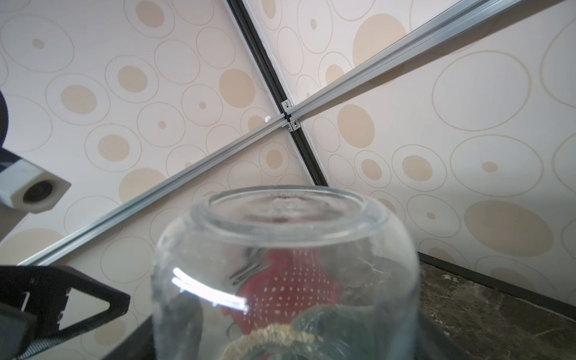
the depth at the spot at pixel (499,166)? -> Somewhere near 0.305 m.
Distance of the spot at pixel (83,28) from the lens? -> Close to 0.439 m.
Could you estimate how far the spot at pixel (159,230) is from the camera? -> Around 0.512 m.
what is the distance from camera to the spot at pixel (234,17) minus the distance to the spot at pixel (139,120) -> By about 0.090 m.
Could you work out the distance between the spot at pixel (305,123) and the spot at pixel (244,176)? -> Straight line: 0.242 m.
